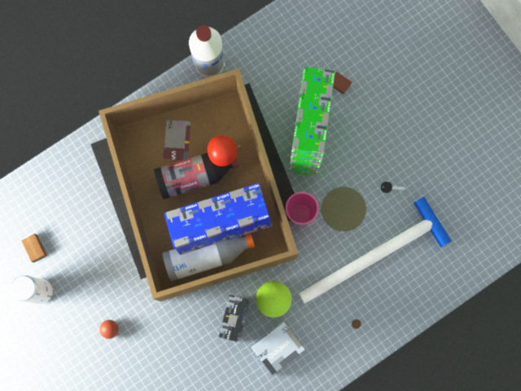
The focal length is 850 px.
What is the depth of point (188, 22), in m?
2.882
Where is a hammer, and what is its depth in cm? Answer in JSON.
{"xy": [383, 251], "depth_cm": 178.3}
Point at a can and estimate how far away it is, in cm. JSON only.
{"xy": [31, 289], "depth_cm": 166.6}
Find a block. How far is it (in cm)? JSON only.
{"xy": [341, 83], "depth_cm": 185.3}
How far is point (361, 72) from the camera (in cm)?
187.4
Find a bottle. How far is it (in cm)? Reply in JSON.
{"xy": [207, 51], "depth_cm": 173.1}
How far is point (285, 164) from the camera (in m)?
1.841
